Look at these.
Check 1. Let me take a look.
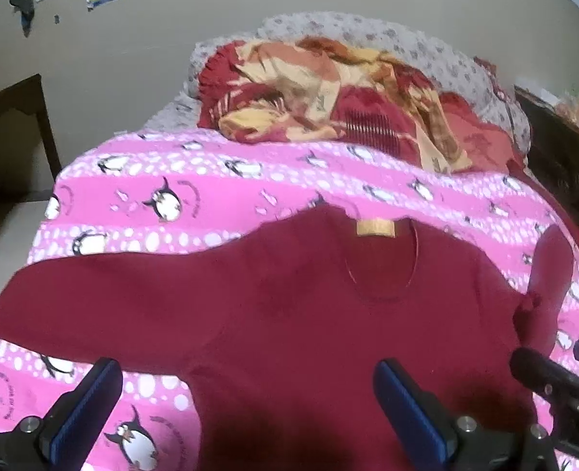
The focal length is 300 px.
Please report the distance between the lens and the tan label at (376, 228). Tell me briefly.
33.4 centimeters, roughly.

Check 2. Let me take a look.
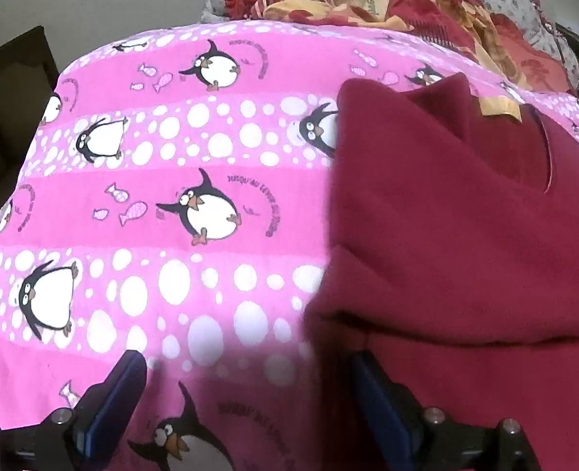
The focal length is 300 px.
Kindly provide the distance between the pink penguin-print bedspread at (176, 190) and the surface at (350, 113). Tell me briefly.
Around 12.4 centimeters.

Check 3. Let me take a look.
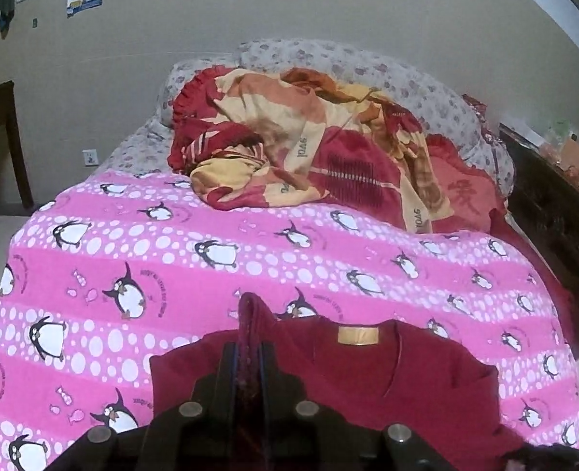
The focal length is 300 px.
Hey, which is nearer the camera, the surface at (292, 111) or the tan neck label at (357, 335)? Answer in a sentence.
The tan neck label at (357, 335) is nearer the lens.

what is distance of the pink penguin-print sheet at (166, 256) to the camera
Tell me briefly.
Somewhere near 30.5 centimeters.

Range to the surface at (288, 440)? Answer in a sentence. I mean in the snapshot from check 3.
The surface at (288, 440) sits about 6.3 centimeters away.

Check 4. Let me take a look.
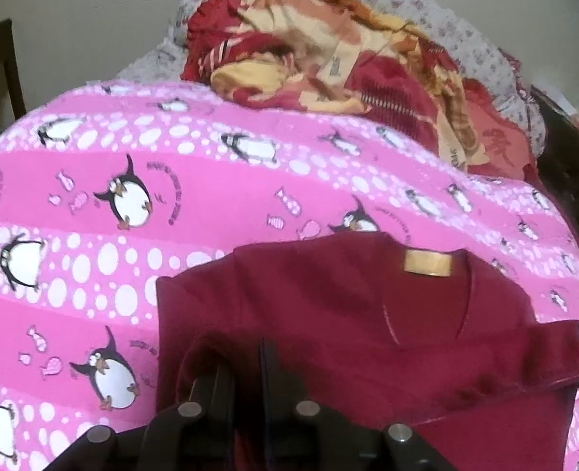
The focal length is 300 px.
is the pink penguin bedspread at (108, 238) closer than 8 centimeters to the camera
No

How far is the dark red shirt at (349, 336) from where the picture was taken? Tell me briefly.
Roughly 20.8 centimeters from the viewpoint.

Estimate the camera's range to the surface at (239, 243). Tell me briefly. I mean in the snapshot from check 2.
16.4 centimeters from the camera.

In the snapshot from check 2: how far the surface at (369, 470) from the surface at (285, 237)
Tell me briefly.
Just about 12.8 centimeters.

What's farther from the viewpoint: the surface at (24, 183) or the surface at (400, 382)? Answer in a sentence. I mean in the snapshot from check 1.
The surface at (24, 183) lies farther out.

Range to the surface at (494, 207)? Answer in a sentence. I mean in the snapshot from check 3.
It's roughly 81.5 centimeters from the lens.

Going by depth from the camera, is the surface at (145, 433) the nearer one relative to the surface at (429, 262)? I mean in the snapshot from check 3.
Yes

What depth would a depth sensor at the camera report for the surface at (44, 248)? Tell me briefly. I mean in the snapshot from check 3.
Roughly 27.0 centimeters from the viewpoint.

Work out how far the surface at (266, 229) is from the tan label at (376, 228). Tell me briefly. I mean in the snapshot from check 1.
roughly 12.6 centimeters

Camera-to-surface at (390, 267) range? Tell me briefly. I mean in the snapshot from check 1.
32.3 centimeters or so.

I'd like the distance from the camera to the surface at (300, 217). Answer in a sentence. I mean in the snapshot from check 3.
I'd say 45.7 centimeters.

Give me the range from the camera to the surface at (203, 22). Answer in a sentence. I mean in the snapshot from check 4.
It's roughly 54.0 centimeters from the lens.

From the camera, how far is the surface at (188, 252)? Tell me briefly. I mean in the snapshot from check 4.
About 21.1 centimeters.

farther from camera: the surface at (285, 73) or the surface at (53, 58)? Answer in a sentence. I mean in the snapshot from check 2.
It's the surface at (53, 58).

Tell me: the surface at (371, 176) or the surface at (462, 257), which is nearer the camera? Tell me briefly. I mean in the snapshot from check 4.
Going with the surface at (462, 257).

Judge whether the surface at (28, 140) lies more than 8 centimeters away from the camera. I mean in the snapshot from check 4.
Yes

